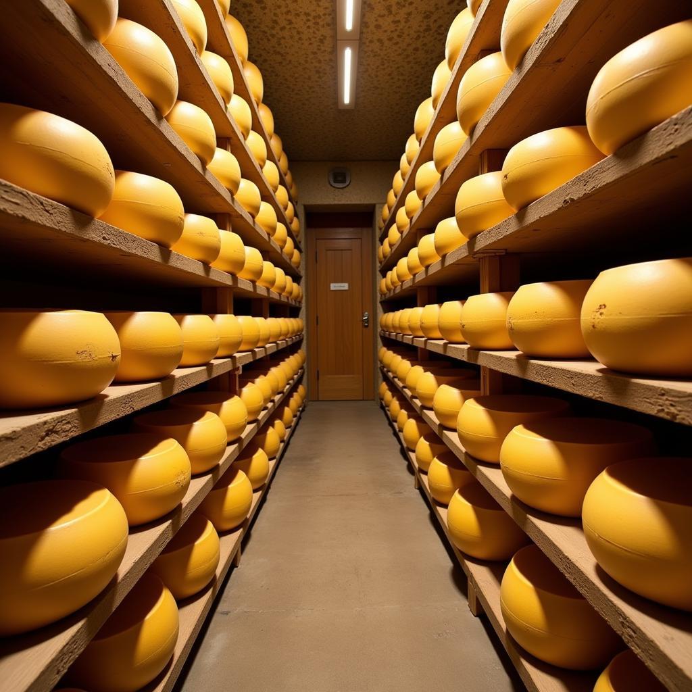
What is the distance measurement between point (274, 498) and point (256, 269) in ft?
4.75

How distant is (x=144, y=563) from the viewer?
98 cm

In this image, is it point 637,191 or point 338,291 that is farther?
point 338,291

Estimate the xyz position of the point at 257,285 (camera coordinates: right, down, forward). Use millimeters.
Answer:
(-566, -385, 2664)

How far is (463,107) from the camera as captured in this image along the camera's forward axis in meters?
1.59

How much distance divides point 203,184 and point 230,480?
127 centimetres

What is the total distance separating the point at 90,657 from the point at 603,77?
162cm

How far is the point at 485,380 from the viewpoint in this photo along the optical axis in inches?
67.9

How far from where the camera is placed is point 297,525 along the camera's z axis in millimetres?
2316

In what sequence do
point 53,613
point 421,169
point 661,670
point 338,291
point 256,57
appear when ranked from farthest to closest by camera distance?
point 338,291
point 256,57
point 421,169
point 53,613
point 661,670

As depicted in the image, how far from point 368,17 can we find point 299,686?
12.4 ft

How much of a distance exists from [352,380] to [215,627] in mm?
4576

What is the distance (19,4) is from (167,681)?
1.51 metres

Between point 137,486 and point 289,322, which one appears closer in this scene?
point 137,486

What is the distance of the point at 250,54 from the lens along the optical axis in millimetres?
3363

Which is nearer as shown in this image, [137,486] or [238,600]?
[137,486]

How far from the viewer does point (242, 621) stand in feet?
5.13

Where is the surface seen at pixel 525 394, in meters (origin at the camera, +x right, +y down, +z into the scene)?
(0.74, 0.20, 1.72)

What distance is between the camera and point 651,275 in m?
0.69

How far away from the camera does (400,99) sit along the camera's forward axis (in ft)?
13.2

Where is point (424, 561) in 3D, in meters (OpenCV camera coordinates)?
(0.36, 1.00, 1.94)

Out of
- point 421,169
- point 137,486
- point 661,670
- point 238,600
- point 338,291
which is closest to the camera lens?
point 661,670

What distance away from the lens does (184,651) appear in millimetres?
1200
